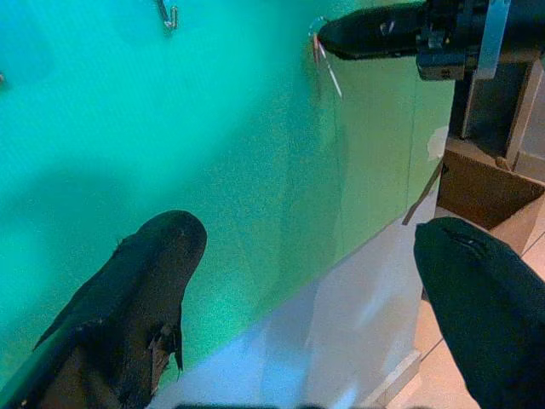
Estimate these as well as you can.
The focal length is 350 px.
Of pixel (506, 174) and pixel (207, 84), which sits deeper in the scene?
Answer: pixel (506, 174)
Camera-to-pixel (186, 105) range? Measure in inches.
Answer: approximately 8.5 inches
What's the distance to pixel (518, 279) from the camera position? Measure in inches.
Answer: approximately 2.6 inches
